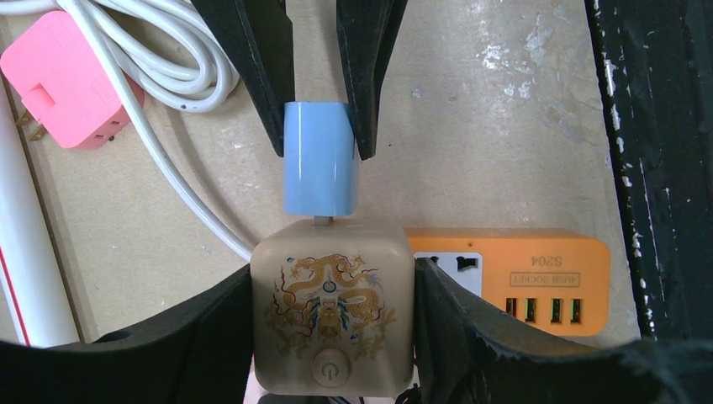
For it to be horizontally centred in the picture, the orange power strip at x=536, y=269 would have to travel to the left.
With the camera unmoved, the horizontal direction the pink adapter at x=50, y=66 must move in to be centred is right.
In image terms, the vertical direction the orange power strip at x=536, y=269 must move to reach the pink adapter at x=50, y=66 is up.
